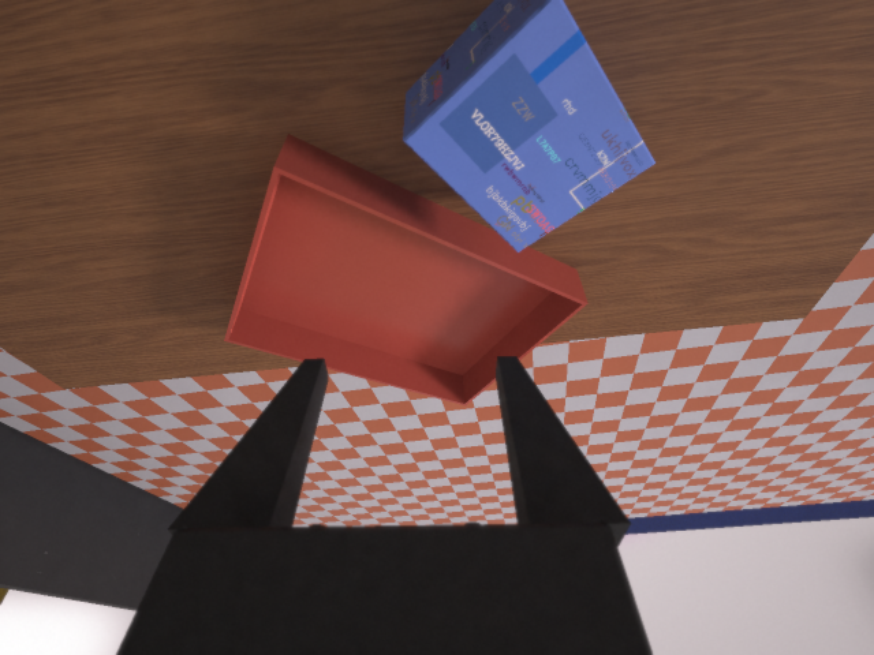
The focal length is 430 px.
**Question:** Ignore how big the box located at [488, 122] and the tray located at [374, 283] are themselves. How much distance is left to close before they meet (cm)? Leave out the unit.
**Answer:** 2.0

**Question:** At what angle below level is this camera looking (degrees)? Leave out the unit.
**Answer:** 40

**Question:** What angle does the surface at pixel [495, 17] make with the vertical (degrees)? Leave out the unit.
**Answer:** 0

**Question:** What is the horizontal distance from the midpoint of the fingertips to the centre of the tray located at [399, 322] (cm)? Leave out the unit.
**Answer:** 6.4

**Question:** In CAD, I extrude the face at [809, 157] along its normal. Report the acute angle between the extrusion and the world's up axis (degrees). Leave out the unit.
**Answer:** 0

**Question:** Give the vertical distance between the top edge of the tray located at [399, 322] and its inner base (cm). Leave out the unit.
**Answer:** 2.6

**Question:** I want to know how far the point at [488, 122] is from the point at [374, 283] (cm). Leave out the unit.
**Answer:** 13.6

